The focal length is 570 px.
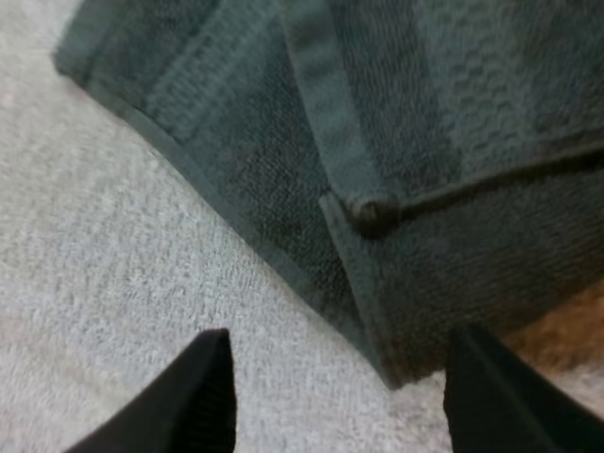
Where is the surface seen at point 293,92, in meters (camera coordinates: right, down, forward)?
(-0.006, -0.054, 0.216)

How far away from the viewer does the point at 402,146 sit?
0.675 feet

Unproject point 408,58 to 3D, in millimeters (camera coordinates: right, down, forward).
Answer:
(35, -63, 205)

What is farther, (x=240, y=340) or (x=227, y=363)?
(x=240, y=340)

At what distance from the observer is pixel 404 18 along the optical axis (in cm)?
20.5

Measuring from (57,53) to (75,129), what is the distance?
0.033 meters

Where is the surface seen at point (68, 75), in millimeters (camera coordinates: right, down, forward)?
(-101, -67, 243)

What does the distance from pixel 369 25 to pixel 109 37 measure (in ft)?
0.350

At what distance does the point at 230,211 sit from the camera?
0.738 feet

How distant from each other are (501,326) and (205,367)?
0.426 feet

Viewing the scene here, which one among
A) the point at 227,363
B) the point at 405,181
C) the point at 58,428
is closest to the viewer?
the point at 227,363

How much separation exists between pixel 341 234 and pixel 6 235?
0.498 feet

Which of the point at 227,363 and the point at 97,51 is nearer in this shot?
the point at 227,363

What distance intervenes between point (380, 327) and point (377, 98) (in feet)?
0.271

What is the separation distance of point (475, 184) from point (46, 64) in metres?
0.183

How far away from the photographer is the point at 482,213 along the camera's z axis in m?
0.197

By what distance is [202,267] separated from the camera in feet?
0.761

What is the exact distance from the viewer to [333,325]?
0.217m

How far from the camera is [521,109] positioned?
0.196m

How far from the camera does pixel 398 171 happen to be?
0.205 metres

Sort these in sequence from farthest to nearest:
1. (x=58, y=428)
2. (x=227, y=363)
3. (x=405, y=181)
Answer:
(x=58, y=428) > (x=405, y=181) > (x=227, y=363)

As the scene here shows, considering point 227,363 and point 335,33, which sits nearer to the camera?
point 227,363

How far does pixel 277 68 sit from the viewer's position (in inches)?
8.56
